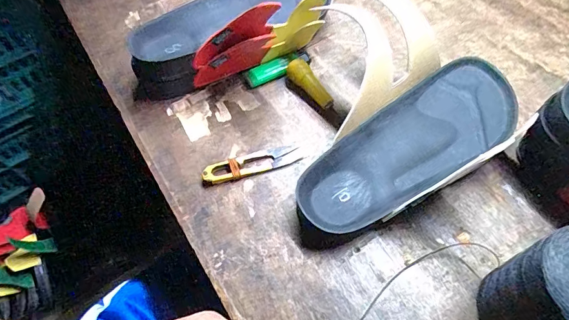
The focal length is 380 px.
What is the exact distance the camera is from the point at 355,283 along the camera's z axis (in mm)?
328

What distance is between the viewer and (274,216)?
361 millimetres

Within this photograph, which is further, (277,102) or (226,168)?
(277,102)

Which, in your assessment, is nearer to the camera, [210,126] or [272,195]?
[272,195]

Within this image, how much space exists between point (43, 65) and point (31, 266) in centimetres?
38.5

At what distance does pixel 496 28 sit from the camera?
475 millimetres

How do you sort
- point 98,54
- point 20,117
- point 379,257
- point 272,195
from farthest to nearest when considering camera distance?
point 20,117 → point 98,54 → point 272,195 → point 379,257

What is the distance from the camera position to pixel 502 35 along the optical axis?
1.540 feet

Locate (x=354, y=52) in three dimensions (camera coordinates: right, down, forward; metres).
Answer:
(0.086, -0.132, 0.466)

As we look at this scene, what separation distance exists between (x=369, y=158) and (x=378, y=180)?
23mm

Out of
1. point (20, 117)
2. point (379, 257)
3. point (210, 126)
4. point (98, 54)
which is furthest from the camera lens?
point (20, 117)

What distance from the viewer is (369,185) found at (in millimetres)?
356

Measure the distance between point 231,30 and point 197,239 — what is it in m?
0.206

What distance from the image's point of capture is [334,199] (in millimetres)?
353

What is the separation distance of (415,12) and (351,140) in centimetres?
15.4

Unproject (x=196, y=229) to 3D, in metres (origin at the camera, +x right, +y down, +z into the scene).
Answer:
(-0.083, 0.066, 0.358)

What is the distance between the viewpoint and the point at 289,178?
384 millimetres

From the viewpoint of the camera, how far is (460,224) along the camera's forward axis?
1.154 ft

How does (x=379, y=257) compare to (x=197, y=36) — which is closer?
(x=379, y=257)

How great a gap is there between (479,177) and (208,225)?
0.884 ft

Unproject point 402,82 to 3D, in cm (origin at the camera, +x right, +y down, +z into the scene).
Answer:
(12.2, -8.0, 39.1)

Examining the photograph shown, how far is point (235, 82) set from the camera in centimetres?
44.9
